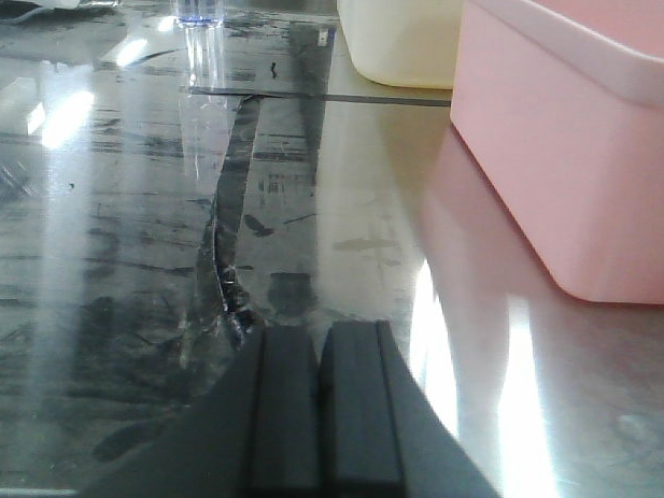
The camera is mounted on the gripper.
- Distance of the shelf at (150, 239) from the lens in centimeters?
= 24.8
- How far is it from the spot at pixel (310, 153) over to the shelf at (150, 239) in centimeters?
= 13.1
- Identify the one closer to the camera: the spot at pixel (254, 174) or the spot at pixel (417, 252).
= spot at pixel (417, 252)
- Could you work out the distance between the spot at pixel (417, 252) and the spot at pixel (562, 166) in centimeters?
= 7.4
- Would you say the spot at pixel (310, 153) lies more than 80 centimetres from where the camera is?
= no
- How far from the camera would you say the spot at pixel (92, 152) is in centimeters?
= 31.7
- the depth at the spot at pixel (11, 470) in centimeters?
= 15.1
